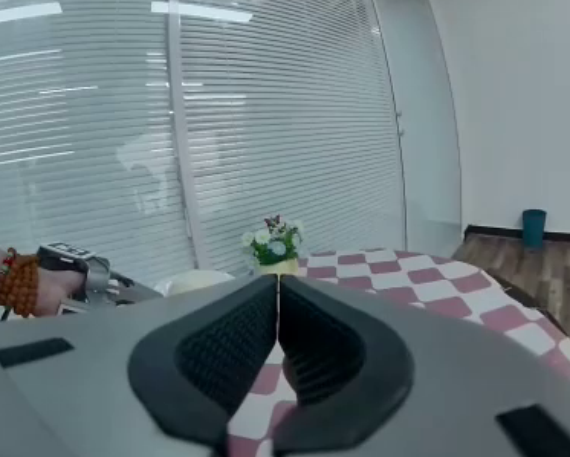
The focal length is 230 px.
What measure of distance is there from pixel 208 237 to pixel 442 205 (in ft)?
5.420

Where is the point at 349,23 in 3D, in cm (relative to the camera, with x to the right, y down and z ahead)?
(31.6, -95.1, 79.2)

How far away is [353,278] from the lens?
603mm

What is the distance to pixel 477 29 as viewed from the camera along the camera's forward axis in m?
1.165

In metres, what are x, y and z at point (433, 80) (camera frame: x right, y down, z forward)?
(1.117, -1.030, 1.282)

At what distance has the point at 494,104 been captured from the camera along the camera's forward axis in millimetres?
1360

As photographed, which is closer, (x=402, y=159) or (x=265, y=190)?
(x=265, y=190)

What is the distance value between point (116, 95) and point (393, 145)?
120.4 centimetres

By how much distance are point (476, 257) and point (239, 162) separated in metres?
2.037

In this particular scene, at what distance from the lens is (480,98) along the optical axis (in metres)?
1.421

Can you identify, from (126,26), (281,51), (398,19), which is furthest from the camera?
(398,19)

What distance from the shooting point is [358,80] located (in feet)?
2.877

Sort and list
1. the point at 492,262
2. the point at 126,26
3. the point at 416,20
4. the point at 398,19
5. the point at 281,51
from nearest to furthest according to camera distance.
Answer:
the point at 126,26 < the point at 281,51 < the point at 398,19 < the point at 416,20 < the point at 492,262

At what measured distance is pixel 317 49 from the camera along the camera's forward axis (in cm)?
73.3

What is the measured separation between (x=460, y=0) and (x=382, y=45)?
1.519 meters

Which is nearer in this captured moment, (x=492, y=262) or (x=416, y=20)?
(x=416, y=20)

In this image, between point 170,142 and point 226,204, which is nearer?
point 170,142

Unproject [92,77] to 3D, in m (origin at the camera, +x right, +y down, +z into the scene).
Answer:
(-0.511, -0.358, 0.406)

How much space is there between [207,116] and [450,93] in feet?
6.623

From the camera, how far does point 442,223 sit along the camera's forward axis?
158.5 cm

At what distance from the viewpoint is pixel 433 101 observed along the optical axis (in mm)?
1299

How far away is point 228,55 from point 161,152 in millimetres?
367

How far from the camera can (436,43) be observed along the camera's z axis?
1292 mm
